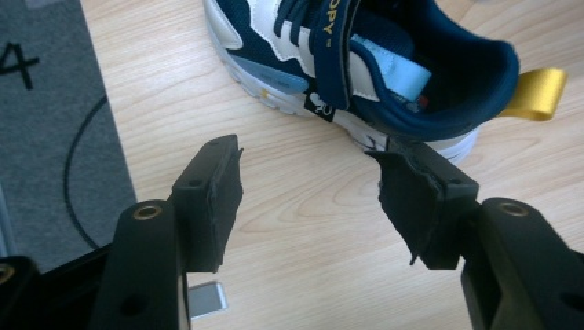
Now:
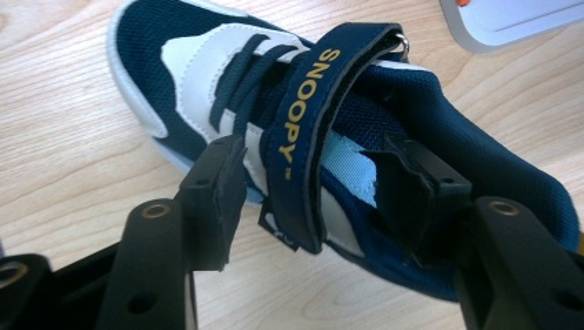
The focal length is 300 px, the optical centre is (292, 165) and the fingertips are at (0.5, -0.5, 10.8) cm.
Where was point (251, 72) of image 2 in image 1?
out of view
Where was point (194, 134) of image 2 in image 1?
[262, 41]
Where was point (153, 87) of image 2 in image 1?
[235, 11]
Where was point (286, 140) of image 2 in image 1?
[328, 21]
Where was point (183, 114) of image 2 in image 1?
[255, 29]
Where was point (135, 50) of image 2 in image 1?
out of view
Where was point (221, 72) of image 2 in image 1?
out of view
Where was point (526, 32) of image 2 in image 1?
out of view
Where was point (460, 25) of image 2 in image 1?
out of view
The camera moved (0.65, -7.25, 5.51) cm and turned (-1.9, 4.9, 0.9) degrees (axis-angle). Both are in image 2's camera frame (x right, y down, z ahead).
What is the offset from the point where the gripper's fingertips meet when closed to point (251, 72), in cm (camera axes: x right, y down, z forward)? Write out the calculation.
Match in image 1: out of view, so can't triangulate
Depth by eye ≈ 12.7 cm
Right of the camera = (x − centre x) × depth / focal length = (251 − 292) × 12.7 / 300 = -1.7 cm
Down from the camera = (y − centre y) × depth / focal length = (72 − 165) × 12.7 / 300 = -3.9 cm
Offset = (right, down, depth) − fingertips = (-1.7, -3.9, 12.7) − (0.5, -0.5, 10.8) = (-2.2, -3.4, 1.9) cm
Between the fingers? no
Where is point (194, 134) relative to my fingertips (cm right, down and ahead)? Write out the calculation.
Match in image 1: (262, 41)
Lens distortion: small
Corrected for the turn = (262, 41) rotated by (1.9, -4.9, -0.9) degrees = (233, 28)
Shift in y = 28 − 134 = -106 px
Pixels from centre = 28 − 165 = -137 px
Depth = (focal length × move down − pixels from centre × move ahead) / shift = (300 × (-7.25) − (-137) × 5.51) / (-106) = (-2175 − (-754.87)) / (-106) = -1420.13 / (-106) = 13.4 cm
Right of the camera = (x − centre x) × depth / focal length = (194 − 292) × 13.4 / 300 = -4.4 cm
Down from the camera = (y − centre y) × depth / focal length = (134 − 165) × 13.4 / 300 = -1.4 cm
Offset = (right, down, depth) − fingertips = (-4.4, -1.4, 13.4) − (0.5, -0.5, 10.8) = (-4.9, -0.9, 2.6) cm
Between the fingers? no
